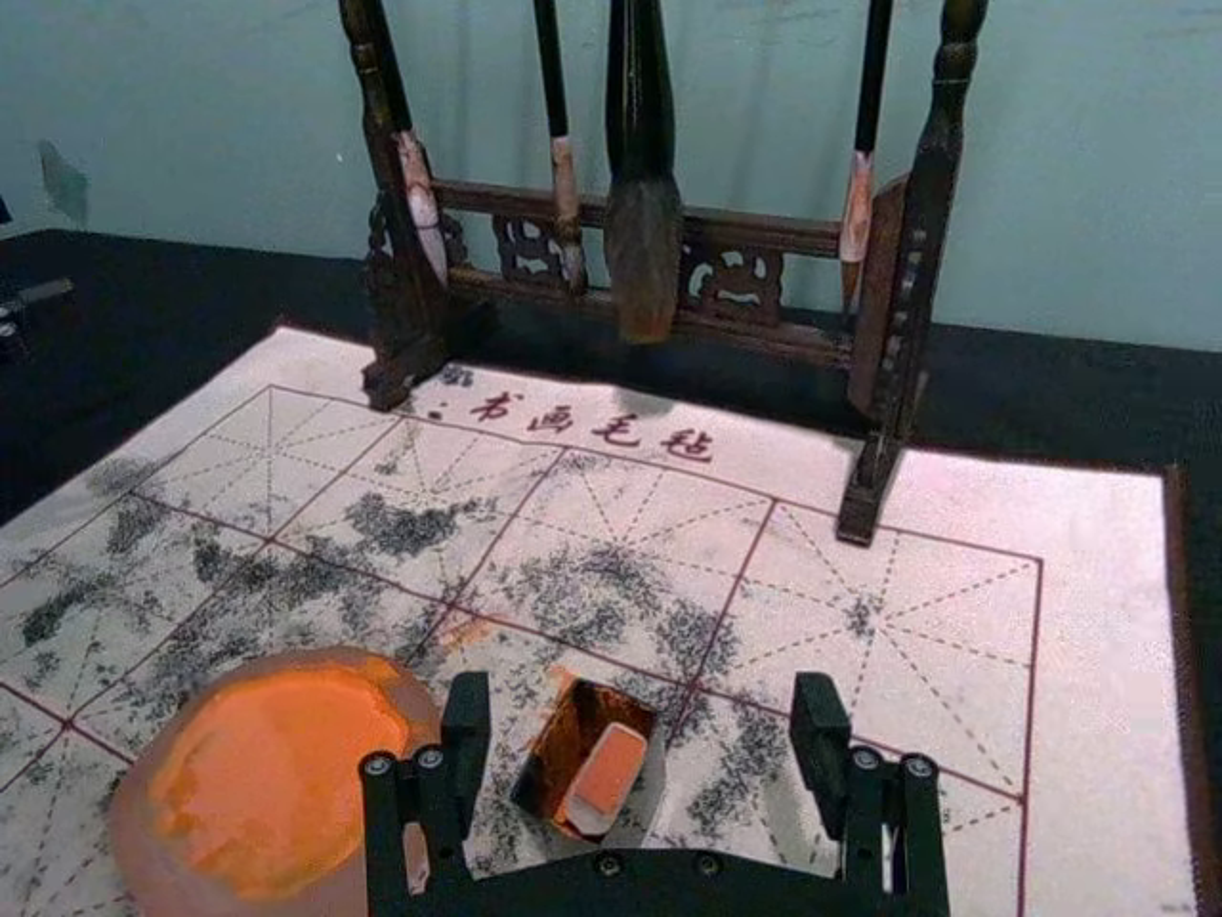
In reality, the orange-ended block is 1.2 cm wide.
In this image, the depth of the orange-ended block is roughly 16.2 cm.
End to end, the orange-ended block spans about 2.5 cm.
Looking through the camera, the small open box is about 20.0 cm away.
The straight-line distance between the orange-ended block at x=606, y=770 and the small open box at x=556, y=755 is 4.2 cm.
